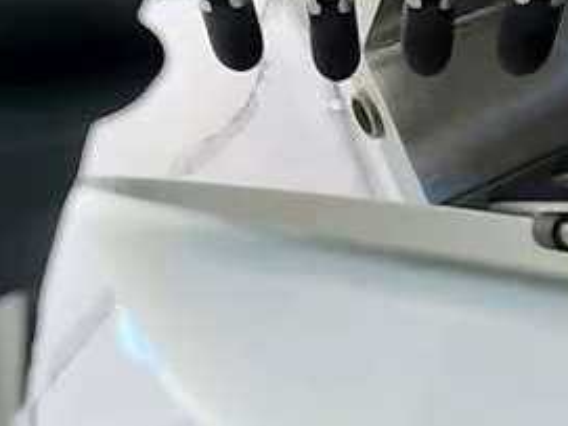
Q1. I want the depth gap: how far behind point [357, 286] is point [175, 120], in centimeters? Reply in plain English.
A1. 40.2cm.

